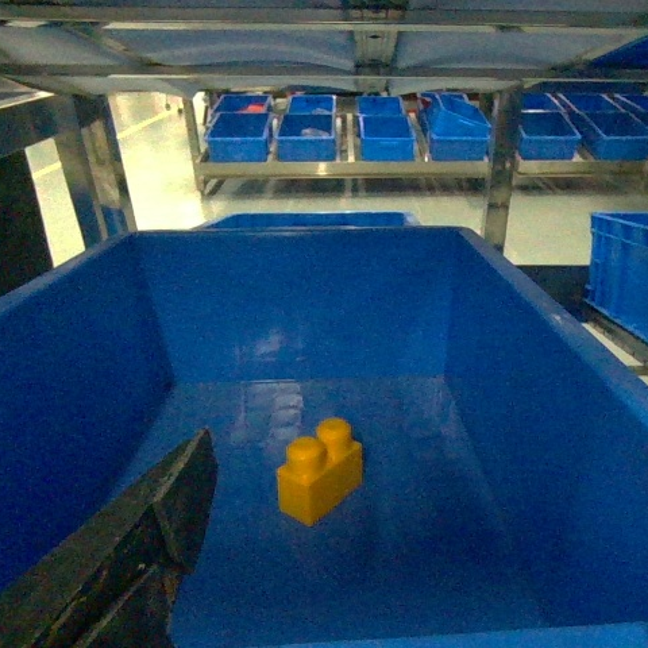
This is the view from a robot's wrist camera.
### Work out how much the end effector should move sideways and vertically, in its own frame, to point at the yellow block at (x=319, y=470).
left by 5.6 centimeters; down by 21.0 centimeters

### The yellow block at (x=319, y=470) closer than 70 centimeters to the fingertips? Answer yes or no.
yes

